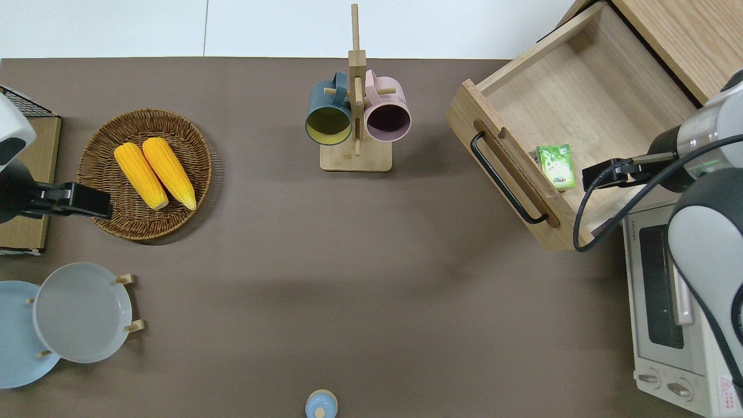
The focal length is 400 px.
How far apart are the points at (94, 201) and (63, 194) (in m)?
0.03
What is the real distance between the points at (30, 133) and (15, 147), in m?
0.02
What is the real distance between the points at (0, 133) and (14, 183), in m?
0.07
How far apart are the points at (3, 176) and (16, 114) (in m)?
0.07
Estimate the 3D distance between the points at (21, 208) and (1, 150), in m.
0.09
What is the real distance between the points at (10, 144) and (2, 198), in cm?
6.8
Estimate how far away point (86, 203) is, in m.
0.45
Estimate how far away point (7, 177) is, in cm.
38.8
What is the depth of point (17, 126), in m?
0.35
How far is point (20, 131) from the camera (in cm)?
35.1
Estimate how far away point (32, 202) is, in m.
0.43
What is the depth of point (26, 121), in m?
0.36
